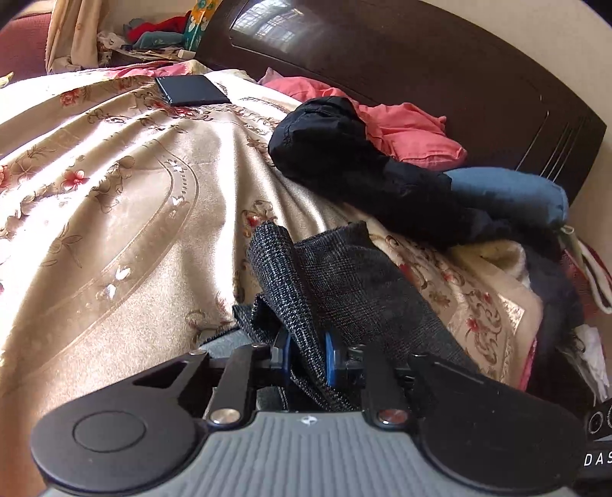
**Question:** Where along the depth axis is point (76, 170), counting from the camera? A rough figure will do. Reply in plain English.
**Answer:** It's about 23 centimetres away.

**Question:** Find the bedspread. Give the pixel, then the depth in centimetres. Answer n/a if you can't see it.
**Answer:** (114, 214), 22 centimetres

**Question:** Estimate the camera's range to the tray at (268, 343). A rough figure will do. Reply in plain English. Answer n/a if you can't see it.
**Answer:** n/a

